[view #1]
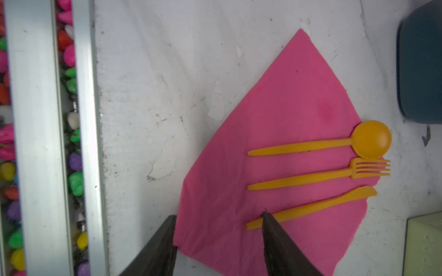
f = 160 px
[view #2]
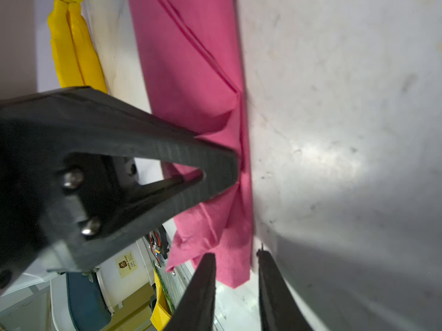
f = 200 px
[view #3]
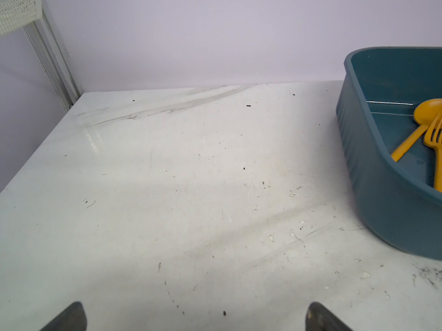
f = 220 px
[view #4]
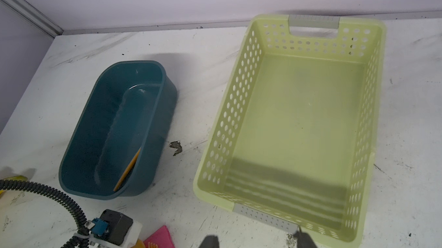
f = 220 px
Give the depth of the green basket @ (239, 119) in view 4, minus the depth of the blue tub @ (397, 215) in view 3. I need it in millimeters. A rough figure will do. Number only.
237
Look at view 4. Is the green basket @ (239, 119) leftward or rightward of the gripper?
left
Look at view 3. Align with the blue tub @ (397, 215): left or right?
right
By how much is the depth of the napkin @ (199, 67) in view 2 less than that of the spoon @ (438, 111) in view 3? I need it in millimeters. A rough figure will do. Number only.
177
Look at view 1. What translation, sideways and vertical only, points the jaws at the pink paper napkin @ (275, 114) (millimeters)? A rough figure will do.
right by 53 / up by 39
